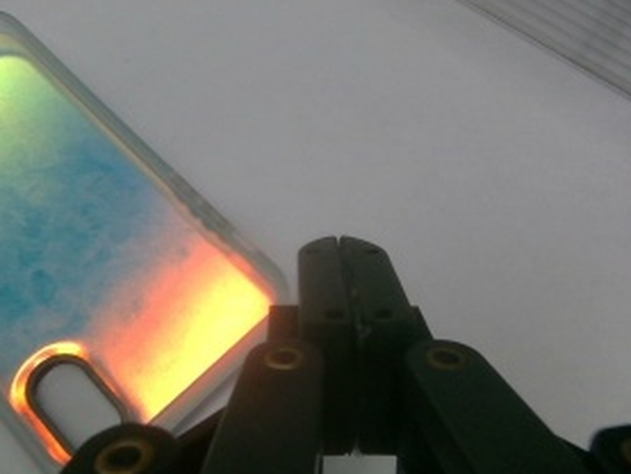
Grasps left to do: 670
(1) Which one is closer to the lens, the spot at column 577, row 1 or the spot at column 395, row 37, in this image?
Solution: the spot at column 395, row 37
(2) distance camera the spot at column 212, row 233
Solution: 0.151 m
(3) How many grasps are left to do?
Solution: There are 670 grasps left to do.
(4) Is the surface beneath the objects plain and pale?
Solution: Yes, it is plain and pale.
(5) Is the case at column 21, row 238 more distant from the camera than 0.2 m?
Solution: no
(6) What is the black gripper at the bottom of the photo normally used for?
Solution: It is normally used for grasping and picking up objects.
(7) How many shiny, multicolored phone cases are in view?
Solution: There is one shiny, multicolored phone case.
